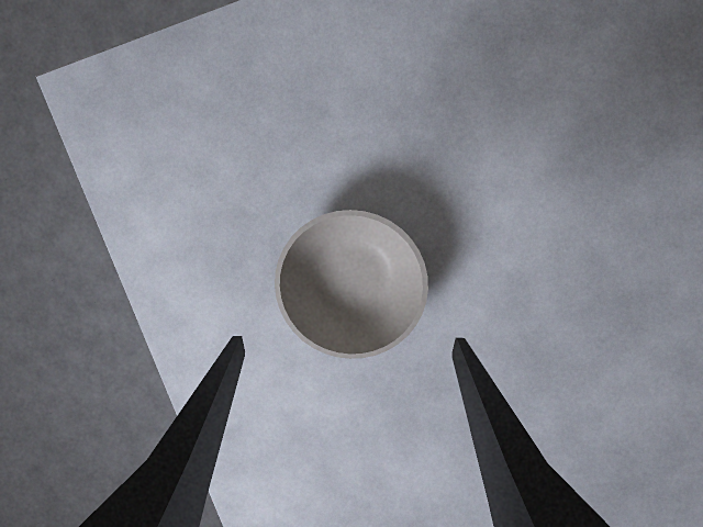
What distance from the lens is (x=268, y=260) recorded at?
0.775ft

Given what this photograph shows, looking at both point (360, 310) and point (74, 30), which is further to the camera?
point (74, 30)

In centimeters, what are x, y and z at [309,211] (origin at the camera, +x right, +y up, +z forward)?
(-2.6, 3.2, 22.8)

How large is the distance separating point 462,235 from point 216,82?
0.173 metres

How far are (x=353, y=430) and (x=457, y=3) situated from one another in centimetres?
27.1

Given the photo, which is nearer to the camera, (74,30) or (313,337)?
(313,337)

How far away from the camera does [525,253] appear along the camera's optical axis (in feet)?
0.734

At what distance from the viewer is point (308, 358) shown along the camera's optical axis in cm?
24.8

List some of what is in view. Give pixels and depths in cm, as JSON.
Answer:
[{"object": "bowl", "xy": [350, 283], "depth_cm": 23.1}]

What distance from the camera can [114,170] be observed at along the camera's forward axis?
231mm

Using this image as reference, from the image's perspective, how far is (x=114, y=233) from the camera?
9.43 inches

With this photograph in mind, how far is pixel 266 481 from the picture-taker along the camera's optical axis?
0.271 m

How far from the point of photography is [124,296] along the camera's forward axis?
1108 millimetres

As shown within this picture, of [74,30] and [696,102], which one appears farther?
[74,30]

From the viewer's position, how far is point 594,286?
225 millimetres

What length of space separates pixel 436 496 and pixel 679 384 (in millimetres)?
176

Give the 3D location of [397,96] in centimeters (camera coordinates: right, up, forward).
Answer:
(2.6, 9.6, 21.1)

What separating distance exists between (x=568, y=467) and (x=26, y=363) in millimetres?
1523
